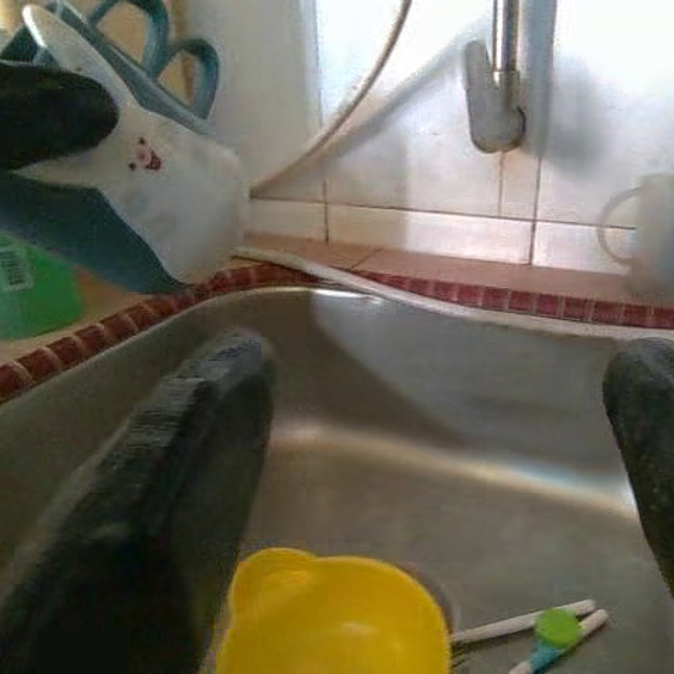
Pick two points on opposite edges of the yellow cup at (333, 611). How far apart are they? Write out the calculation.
Physical span ≈ 10.3 cm
Opposite edges: (229, 611), (441, 611)
Span in the image = 441 - 229 = 212 px
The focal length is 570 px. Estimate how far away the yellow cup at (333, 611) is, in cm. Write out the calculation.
Depth = focal length * physical span / span in the image = 570 * 10.3 / 212 = 27.7 cm
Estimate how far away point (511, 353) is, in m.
0.400
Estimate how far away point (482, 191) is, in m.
0.459
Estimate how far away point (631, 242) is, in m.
0.419
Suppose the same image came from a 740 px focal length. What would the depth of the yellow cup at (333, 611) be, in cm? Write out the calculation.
Depth = focal length * physical span / span in the image = 740 * 10.3 / 212 = 36.0 cm
